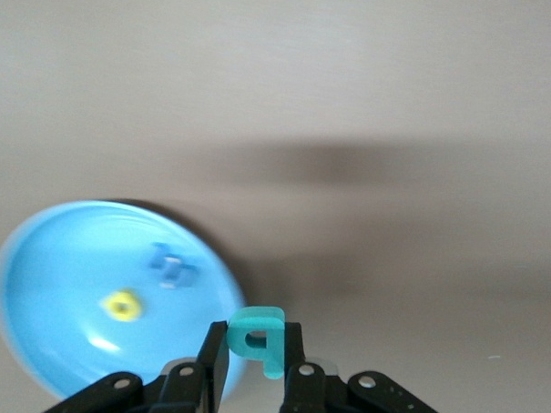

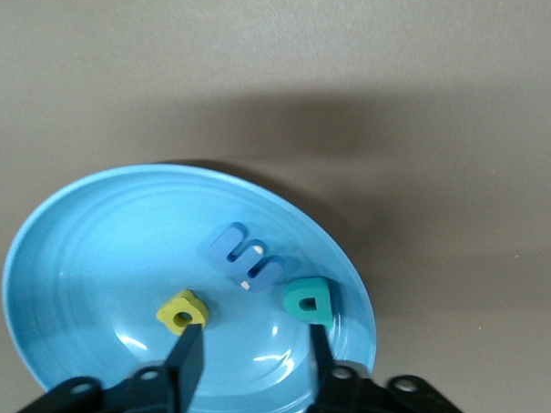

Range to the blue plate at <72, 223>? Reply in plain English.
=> In this image, the depth of the blue plate at <72, 223> is roughly 17.9 cm.
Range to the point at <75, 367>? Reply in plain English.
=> The point at <75, 367> is at a depth of 21.2 cm.
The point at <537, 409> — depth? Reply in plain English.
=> The point at <537, 409> lies at roughly 21.7 cm from the camera.
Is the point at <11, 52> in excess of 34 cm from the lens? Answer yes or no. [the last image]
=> no
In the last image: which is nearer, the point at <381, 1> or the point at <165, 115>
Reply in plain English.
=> Of the point at <381, 1> and the point at <165, 115>, the shallower in depth is the point at <381, 1>.
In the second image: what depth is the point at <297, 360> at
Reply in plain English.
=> The point at <297, 360> has a depth from the camera of 20.7 cm.
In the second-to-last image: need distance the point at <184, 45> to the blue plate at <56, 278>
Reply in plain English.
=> Between the point at <184, 45> and the blue plate at <56, 278>, the distance is 20.8 cm.
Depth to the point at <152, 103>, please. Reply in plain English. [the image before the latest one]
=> The point at <152, 103> appears at a camera distance of 24.4 cm.
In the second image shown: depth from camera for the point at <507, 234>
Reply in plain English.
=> The distance between the lens and the point at <507, 234> is 17.6 cm.
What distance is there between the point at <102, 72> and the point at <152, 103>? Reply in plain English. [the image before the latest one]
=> The distance of the point at <102, 72> from the point at <152, 103> is about 4.0 cm.
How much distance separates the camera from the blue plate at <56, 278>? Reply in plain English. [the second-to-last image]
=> The blue plate at <56, 278> lies at roughly 28.4 cm from the camera.
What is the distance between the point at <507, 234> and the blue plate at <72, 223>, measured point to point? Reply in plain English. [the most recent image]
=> Taking depth into account, the point at <507, 234> and the blue plate at <72, 223> are 22.0 cm apart.
